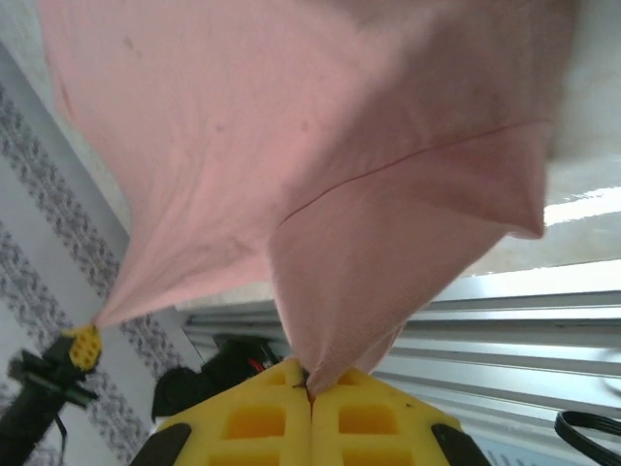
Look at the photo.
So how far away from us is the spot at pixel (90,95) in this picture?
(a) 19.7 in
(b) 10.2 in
(a)
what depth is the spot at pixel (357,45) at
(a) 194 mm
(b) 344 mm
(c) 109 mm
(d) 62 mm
(a)
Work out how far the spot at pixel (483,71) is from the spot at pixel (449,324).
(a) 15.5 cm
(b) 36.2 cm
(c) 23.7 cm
(a)
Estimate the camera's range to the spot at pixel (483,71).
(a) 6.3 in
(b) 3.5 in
(a)
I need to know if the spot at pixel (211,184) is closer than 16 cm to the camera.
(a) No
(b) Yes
(a)
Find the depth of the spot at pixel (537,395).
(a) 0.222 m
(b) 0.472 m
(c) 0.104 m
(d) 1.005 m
(a)
